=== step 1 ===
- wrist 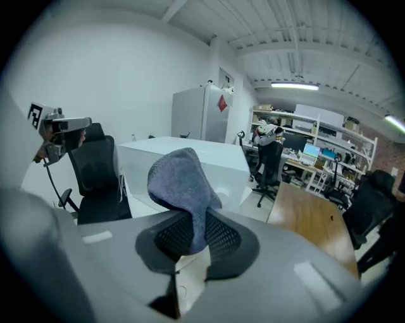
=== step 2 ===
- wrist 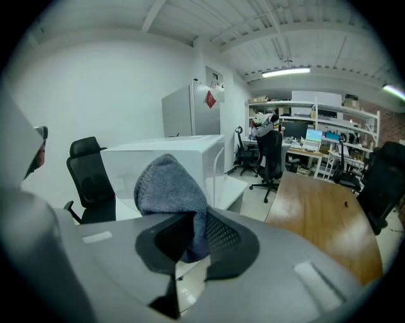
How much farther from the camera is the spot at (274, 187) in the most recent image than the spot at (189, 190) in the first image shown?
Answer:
1.297 metres
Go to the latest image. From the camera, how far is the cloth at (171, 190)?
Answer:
0.093 metres
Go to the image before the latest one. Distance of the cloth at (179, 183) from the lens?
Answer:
0.094 metres
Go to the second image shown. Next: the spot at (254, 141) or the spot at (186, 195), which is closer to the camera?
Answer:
the spot at (186, 195)
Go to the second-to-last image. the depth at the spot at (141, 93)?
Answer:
0.866 metres
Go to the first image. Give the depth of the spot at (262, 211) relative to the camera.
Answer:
1.282 metres
